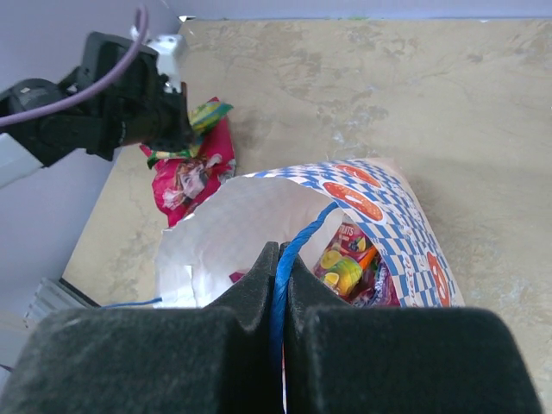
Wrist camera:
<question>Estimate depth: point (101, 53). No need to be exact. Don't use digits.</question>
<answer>Three hundred forty-six millimetres.</answer>
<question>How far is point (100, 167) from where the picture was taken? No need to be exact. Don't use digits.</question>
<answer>Eight hundred fifteen millimetres.</answer>
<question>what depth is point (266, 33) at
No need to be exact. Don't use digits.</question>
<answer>Seven hundred twenty-five millimetres.</answer>
